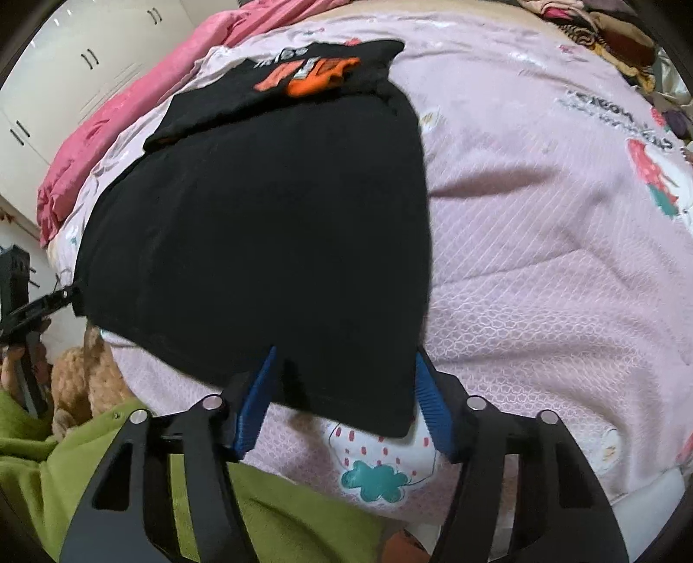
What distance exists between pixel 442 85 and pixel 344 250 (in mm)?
211

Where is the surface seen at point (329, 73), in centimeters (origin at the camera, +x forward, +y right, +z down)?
(20.8, -1.5, -21.6)

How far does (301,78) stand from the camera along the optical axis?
0.758 feet

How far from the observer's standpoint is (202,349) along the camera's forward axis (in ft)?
0.444

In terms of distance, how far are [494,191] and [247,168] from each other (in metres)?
0.173

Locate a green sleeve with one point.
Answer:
[87,476]

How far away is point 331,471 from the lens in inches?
3.99

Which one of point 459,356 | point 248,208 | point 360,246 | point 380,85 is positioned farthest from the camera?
point 380,85

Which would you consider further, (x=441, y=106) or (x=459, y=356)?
(x=441, y=106)

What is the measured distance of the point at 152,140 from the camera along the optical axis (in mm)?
276

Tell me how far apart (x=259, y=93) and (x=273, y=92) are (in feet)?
0.090

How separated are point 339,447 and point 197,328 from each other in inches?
4.09

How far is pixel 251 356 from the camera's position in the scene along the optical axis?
0.127 m

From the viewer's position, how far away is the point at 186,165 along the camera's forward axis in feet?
0.720

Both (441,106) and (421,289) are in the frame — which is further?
(441,106)

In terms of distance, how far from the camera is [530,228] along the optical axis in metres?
0.115

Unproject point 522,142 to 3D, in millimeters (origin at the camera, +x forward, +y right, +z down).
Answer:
(138, 128, -102)

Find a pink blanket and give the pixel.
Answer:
(129, 108)

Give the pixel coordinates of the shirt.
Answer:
(269, 225)

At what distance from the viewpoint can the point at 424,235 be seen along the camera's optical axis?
0.127 metres
